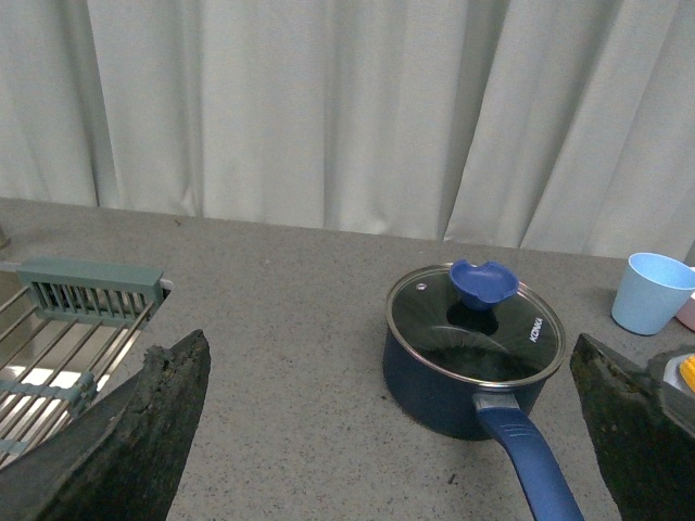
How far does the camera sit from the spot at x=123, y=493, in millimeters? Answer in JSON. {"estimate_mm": 68}
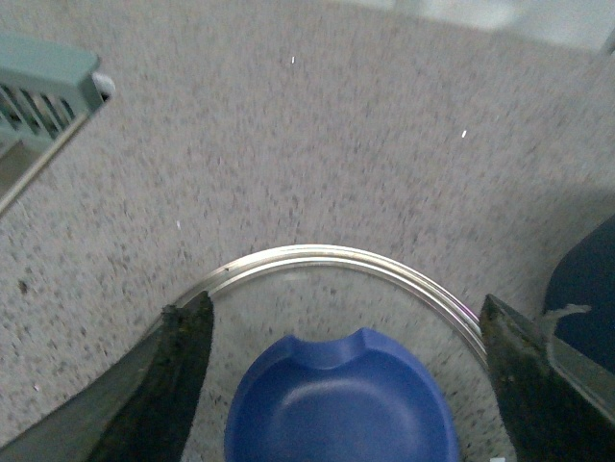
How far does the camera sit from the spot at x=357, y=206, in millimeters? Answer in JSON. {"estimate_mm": 212}
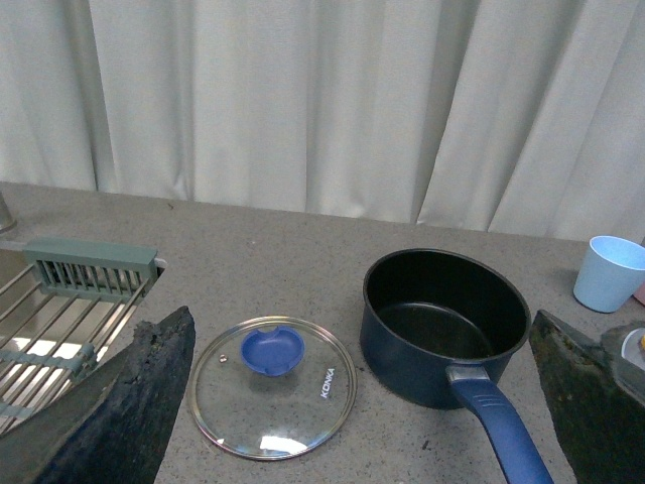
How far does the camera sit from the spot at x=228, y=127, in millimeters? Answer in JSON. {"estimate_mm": 650}
